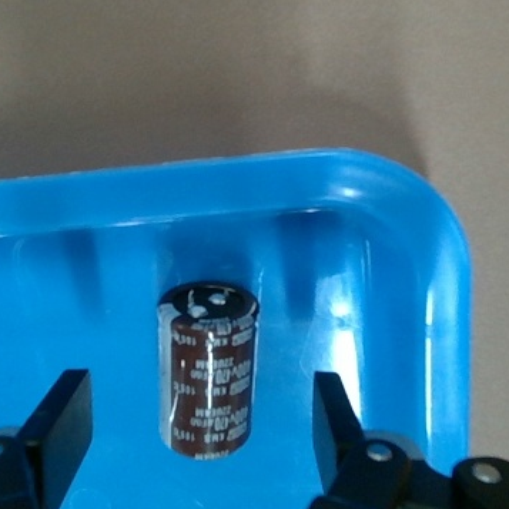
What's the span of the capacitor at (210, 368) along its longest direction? 53 millimetres
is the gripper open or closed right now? the gripper is open, with a wide gap between its two fingers.
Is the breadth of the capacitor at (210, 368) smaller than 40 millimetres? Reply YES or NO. YES
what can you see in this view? i can see a brown cylindrical capacitor, a blue plastic tray, a plain beige-grey surface and two black gripper fingers.
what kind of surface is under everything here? there's a shiny blue plastic tray sitting on a plain beige-grey surface.
